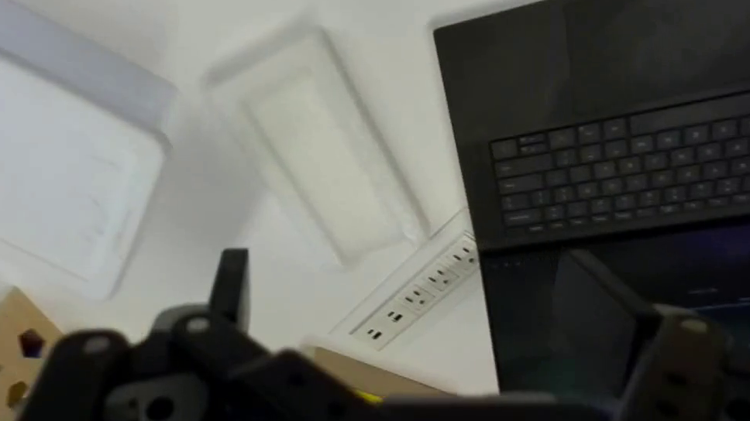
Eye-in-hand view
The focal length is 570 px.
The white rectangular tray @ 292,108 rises 0.8 in from the tabletop.
